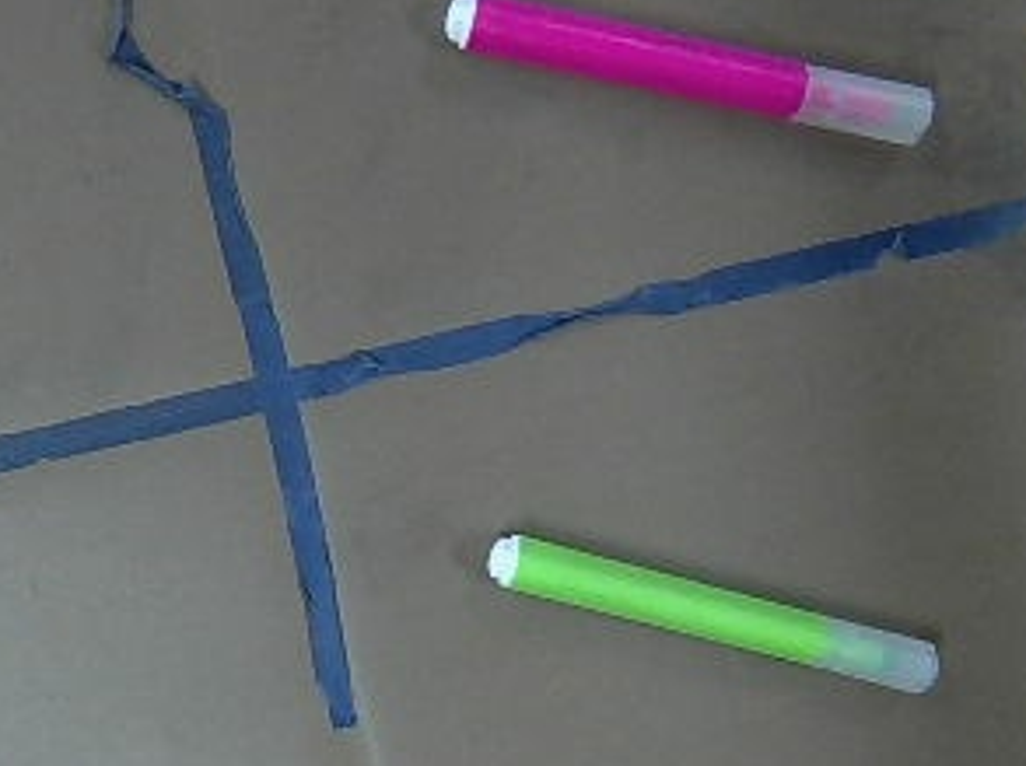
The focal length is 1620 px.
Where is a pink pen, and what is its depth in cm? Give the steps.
Location: (498, 26)
Opposite edges: (446, 14), (929, 120)
Size in pixels = sqrt((929 - 446)^2 + (120 - 14)^2) = 494 px
Physical size ≈ 13.5 cm
Distance from the camera = focal length * physical size / size in pixels = 1620 * 13.5 / 494 = 44.3 cm
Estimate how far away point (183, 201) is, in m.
0.449
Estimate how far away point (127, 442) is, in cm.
46.1
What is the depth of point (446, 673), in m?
0.476
